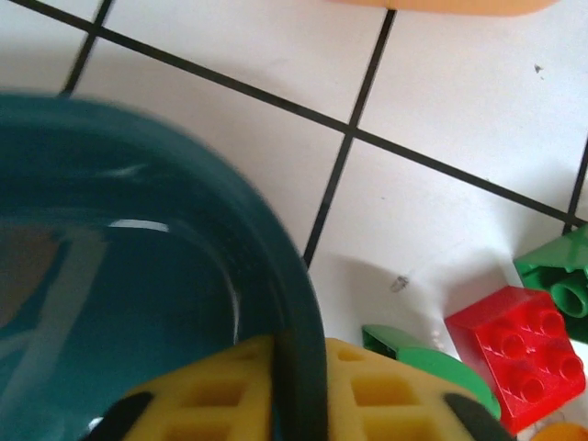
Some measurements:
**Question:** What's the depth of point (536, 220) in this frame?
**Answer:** 14.8 centimeters.

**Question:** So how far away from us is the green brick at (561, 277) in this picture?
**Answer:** 13.0 centimeters.

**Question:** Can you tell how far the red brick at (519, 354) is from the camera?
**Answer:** 12.2 centimeters.

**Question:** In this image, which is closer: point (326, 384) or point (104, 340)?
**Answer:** Point (326, 384).

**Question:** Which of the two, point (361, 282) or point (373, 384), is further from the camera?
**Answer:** Point (361, 282).

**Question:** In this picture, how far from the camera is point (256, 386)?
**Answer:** 6.6 centimeters.

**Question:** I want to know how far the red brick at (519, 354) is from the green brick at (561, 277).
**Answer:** 3.3 centimeters.

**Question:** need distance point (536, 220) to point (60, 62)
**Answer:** 19.1 centimeters.

